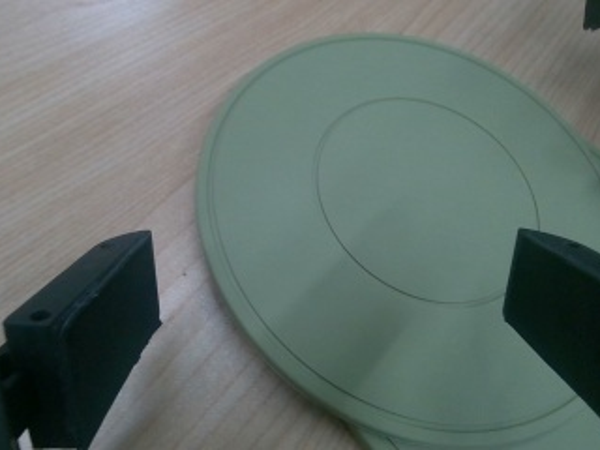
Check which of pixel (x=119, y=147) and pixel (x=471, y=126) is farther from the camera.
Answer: When pixel (x=119, y=147) and pixel (x=471, y=126) are compared by camera distance, the farther is pixel (x=471, y=126).
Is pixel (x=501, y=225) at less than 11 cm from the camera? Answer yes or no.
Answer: No
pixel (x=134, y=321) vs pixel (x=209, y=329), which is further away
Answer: Comparing how far pixel (x=134, y=321) and pixel (x=209, y=329) are from the camera, the farther is pixel (x=209, y=329).
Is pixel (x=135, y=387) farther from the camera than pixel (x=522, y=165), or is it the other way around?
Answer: Of the pair pixel (x=135, y=387) and pixel (x=522, y=165), the one farther out is pixel (x=522, y=165).
